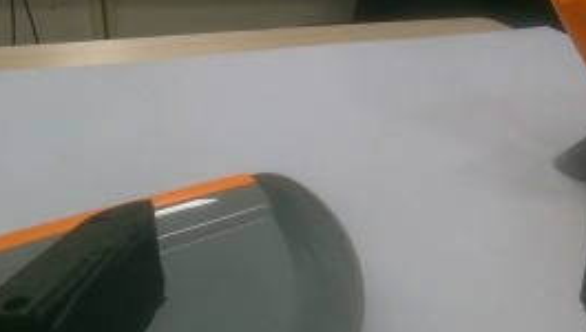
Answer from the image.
**how much further back is the spot at pixel column 354, row 45 compared to the spot at pixel column 573, row 162
A: 0.098 metres
B: 0.139 metres**
B: 0.139 metres

**The spot at pixel column 113, row 27 further away than the spot at pixel column 246, row 206?
A: Yes
B: No**
A: Yes

**Ranking the spot at pixel column 235, row 220 and the spot at pixel column 385, row 5 by distance from the camera, which comes out farther?
A: the spot at pixel column 235, row 220
B: the spot at pixel column 385, row 5**
B: the spot at pixel column 385, row 5

**Are the camera and the spot at pixel column 76, row 127 separated by more than 0.4 metres?
A: Yes
B: No**
B: No

**The spot at pixel column 235, row 220 is how far from the spot at pixel column 573, row 162?
A: 0.454 metres
B: 0.256 metres
C: 0.144 metres**
B: 0.256 metres

